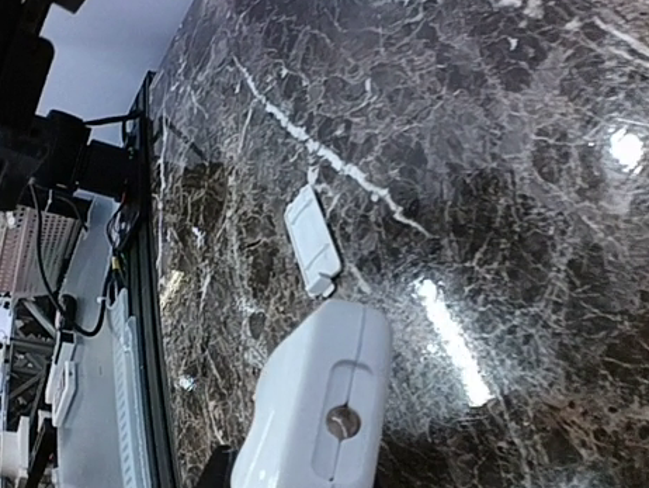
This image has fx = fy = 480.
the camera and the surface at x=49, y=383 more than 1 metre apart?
No
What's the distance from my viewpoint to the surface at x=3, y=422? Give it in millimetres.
2742 millimetres
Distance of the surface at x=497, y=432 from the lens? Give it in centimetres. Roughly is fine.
13 centimetres
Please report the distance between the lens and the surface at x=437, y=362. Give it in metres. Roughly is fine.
0.16 metres
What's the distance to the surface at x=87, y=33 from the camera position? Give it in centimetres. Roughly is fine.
58 centimetres
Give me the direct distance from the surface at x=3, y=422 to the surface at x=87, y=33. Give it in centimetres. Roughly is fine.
331 centimetres
